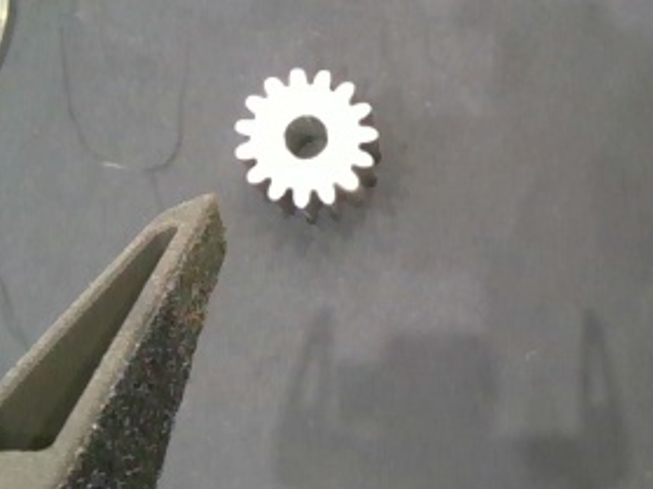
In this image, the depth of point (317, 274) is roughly 298 millimeters.
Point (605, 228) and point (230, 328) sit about 151 millimeters from each other.
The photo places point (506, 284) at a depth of 289 millimeters.
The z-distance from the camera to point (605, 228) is 287 millimeters.
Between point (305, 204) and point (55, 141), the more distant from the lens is point (55, 141).
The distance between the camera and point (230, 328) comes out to 300 millimeters.
